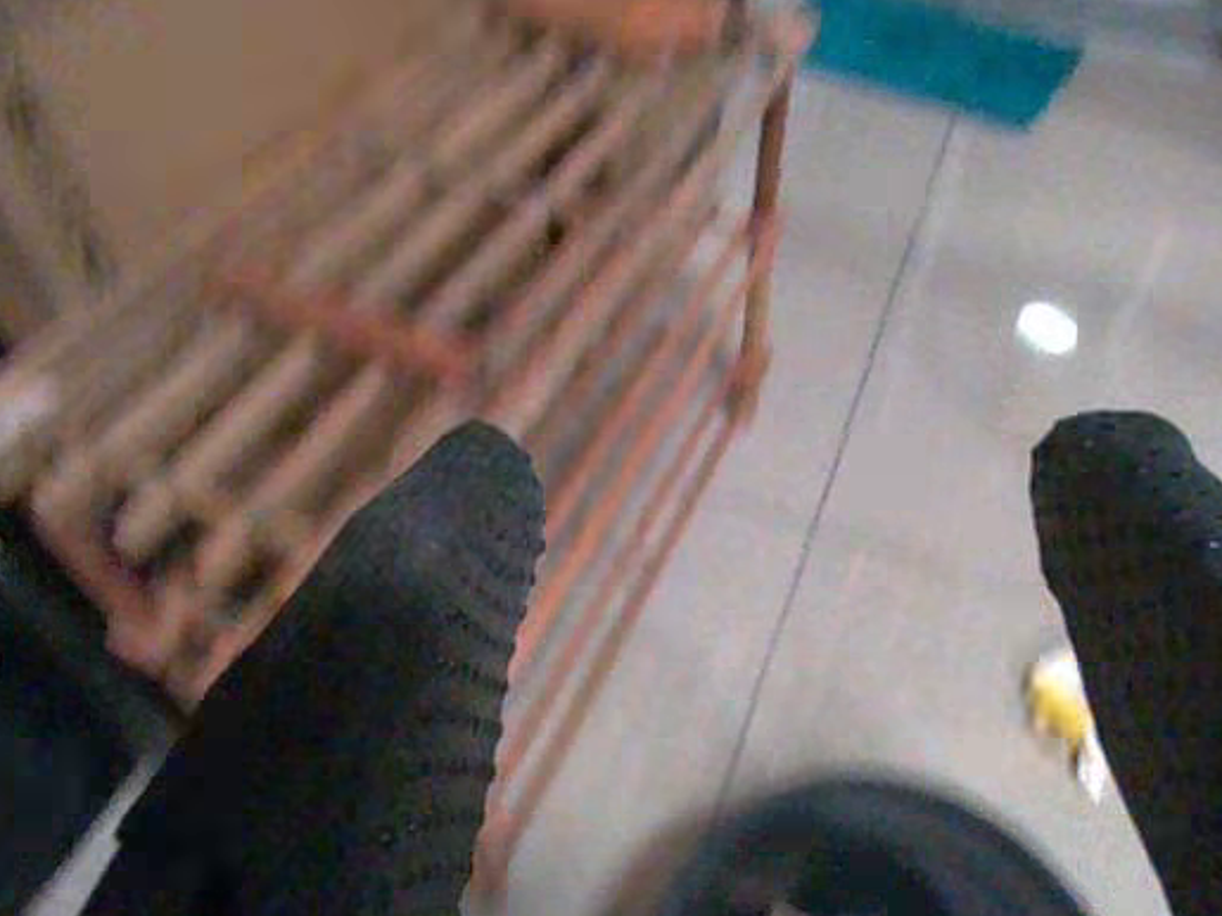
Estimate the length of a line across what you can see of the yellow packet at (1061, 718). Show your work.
True span ≈ 11.4 cm
Edges: (1041, 652), (1083, 791)
Apparent span = √((1083 − 1041)² + (791 − 652)²) = 145 px
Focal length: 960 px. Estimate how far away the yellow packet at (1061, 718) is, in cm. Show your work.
Distance = focal length × true span / apparent span = 960 × 11.4 / 145 = 75.5 cm
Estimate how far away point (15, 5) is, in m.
0.440
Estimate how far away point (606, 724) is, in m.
0.787
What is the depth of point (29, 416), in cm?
42.9
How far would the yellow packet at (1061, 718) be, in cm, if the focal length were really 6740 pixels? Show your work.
Distance = focal length × true span / apparent span = 6740 × 11.4 / 145 = 529.9 cm
